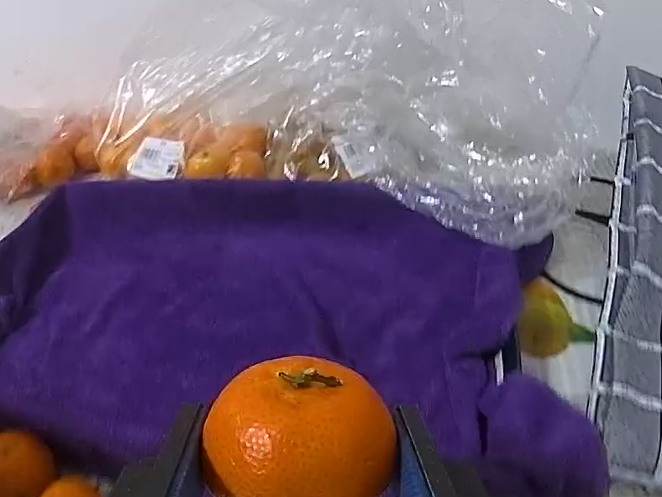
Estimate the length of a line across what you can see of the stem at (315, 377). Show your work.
Real size ≈ 1.2 cm
Edges: (281, 378), (336, 377)
Size in pixels = √((336 - 281)² + (378 - 377)²) = 55 px
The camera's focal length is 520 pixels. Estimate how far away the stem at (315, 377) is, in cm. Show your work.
Depth = focal length × real size / size in pixels = 520 × 1.2 / 55 = 11.3 cm
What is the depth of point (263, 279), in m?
0.32
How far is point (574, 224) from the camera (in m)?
0.34
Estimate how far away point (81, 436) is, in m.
0.21
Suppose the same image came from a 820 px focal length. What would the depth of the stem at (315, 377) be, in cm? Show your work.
Depth = focal length × real size / size in pixels = 820 × 1.2 / 55 = 17.9 cm
